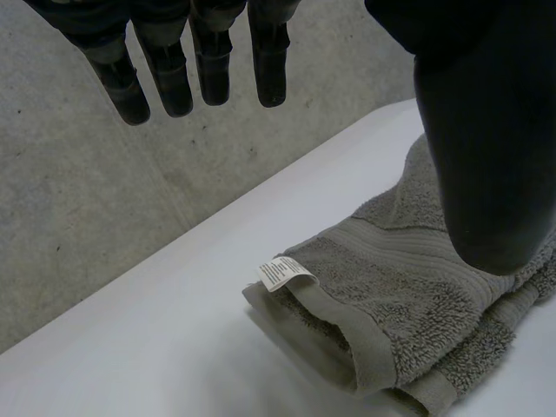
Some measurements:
the spot at column 72, row 178 z-depth: 58.5 centimeters
the spot at column 263, row 215 distance from lens: 62.1 centimeters
the spot at column 57, row 349 depth estimate: 47.5 centimeters
depth at the spot at column 324, row 155: 79.4 centimeters
depth of the spot at column 53, row 398: 37.8 centimeters
